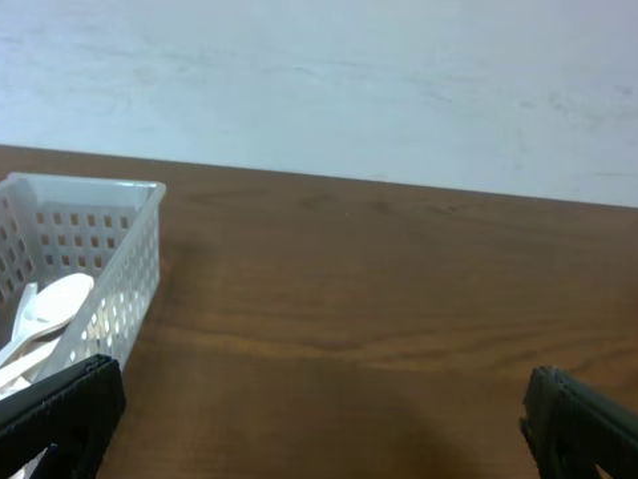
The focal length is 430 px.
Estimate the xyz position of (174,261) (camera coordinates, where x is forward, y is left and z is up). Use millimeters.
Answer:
(399, 133, -20)

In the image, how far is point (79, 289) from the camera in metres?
0.285

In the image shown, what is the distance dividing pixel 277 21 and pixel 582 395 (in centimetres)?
51.7

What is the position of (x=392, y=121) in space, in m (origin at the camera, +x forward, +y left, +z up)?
(0.561, -0.096, 0.153)

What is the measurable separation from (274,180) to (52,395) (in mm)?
514

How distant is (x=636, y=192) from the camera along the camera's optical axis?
1.998 feet

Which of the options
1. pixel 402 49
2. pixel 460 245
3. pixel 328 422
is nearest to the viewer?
pixel 328 422

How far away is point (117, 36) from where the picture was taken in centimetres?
51.2

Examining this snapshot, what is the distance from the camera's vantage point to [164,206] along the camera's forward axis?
48.5 centimetres

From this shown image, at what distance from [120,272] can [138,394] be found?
0.271ft

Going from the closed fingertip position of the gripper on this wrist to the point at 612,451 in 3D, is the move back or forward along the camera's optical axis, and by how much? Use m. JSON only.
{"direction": "back", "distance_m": 0.027}

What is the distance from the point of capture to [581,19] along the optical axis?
493mm

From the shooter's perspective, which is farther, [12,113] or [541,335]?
[12,113]

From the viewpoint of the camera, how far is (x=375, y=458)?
0.253 metres

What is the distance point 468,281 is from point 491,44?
0.294 meters

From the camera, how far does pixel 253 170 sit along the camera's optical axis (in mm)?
598

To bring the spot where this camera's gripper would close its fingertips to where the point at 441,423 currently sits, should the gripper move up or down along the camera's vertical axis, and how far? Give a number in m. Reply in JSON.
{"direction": "down", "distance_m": 0.084}

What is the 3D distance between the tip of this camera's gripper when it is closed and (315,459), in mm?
179

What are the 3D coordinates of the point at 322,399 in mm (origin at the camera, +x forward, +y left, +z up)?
(284, -2, -105)

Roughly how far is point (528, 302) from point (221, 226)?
313mm

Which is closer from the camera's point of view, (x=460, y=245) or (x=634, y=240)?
(x=460, y=245)

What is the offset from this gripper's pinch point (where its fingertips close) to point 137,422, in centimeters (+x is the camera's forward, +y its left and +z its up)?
(16.2, 10.9, -7.5)

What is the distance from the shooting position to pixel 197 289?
36.8cm

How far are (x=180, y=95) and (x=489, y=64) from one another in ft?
1.271

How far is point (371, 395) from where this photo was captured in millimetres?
291

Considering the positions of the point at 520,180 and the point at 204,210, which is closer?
the point at 204,210

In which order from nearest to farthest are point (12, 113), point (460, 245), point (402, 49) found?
1. point (460, 245)
2. point (402, 49)
3. point (12, 113)
